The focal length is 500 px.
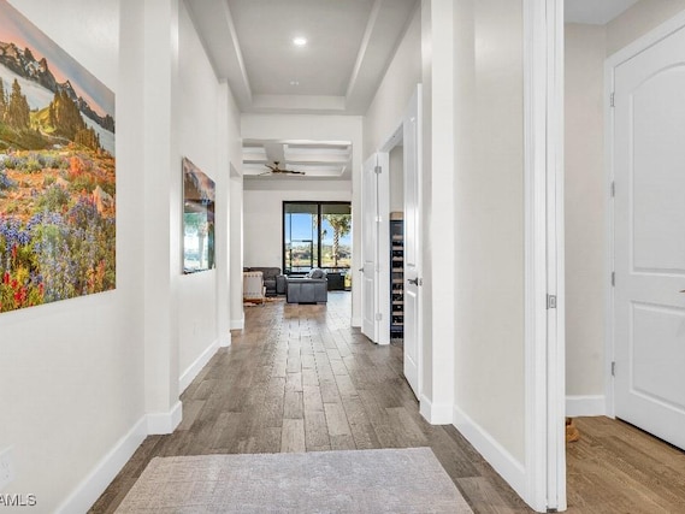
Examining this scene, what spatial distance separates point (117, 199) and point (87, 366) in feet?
2.68

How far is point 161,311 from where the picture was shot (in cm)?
285

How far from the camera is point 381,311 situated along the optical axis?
5669mm

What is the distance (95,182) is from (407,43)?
2.99 meters

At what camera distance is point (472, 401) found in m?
2.77

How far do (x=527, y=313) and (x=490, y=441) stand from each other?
78 cm

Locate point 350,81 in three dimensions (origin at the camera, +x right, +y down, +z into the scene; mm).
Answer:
(93, -1960, 5584)

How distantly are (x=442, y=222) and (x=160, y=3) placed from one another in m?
2.09

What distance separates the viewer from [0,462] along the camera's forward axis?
1.48m

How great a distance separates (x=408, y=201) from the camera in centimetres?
396

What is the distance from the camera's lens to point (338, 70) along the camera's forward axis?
5.39 m

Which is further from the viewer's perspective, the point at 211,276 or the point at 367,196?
the point at 367,196

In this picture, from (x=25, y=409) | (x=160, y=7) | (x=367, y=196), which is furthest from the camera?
(x=367, y=196)

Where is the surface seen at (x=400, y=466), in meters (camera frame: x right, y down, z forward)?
(0.28, 1.02, 2.43)

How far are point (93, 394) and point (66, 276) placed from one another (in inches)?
22.7

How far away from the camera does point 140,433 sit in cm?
271

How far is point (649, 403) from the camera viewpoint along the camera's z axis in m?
2.92

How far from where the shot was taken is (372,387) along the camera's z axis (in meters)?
3.89

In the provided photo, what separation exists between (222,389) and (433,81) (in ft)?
8.74

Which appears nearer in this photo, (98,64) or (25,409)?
(25,409)

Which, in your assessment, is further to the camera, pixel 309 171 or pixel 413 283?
pixel 309 171

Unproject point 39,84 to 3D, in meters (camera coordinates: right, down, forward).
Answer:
(-1.03, -0.58, 1.68)

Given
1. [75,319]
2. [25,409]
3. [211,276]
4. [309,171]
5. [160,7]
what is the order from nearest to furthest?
[25,409] < [75,319] < [160,7] < [211,276] < [309,171]
